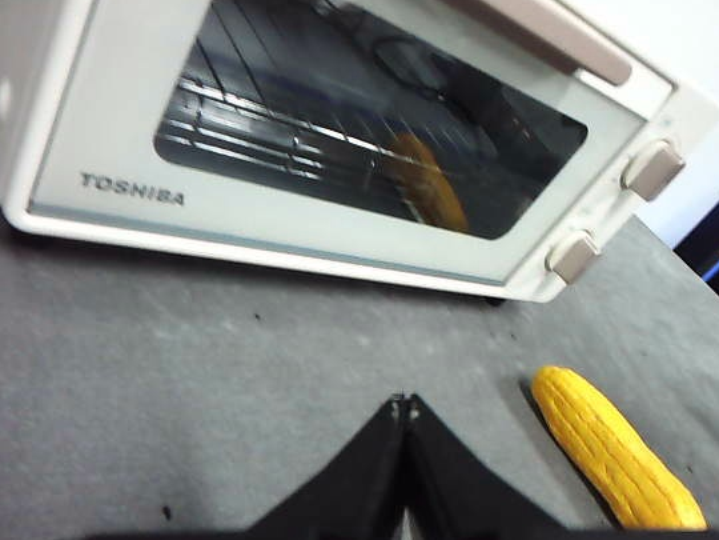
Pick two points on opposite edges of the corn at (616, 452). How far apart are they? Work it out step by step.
Real size ≈ 4.1 cm
Endpoints: (587, 479), (638, 434)
Apparent size = √((638 - 587)² + (479 - 434)²) = 68 px
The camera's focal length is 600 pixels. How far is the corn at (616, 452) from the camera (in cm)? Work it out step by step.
Distance = focal length × real size / apparent size = 600 × 4.1 / 68 = 36.2 cm
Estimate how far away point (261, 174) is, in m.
0.263
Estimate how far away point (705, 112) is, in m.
0.366
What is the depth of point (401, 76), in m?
0.257
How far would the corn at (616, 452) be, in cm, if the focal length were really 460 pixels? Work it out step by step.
Distance = focal length × real size / apparent size = 460 × 4.1 / 68 = 27.7 cm
